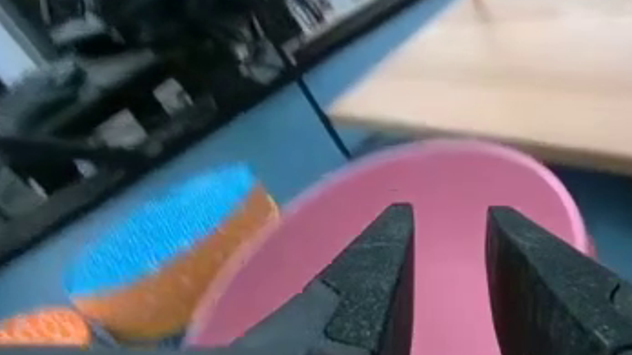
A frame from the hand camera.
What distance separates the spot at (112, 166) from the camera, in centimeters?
71.0 centimeters
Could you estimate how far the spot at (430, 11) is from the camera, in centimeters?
65.3 centimeters
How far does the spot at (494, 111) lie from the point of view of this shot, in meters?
0.323 meters
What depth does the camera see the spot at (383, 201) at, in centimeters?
26.2 centimeters
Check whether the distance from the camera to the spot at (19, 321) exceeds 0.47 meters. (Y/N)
N
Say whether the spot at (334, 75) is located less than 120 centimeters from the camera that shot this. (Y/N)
Y
